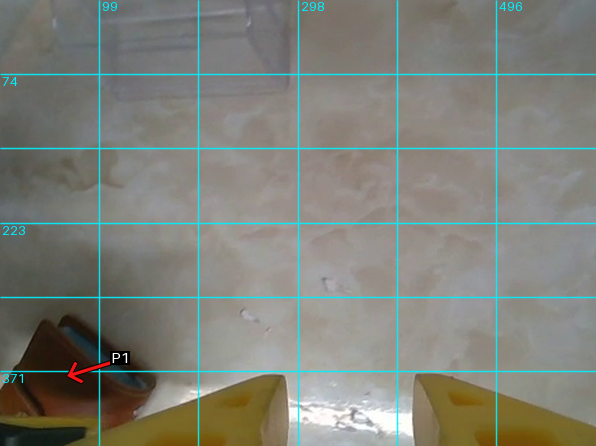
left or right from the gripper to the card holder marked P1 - Left.
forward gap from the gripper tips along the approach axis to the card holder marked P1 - 14 centimetres.
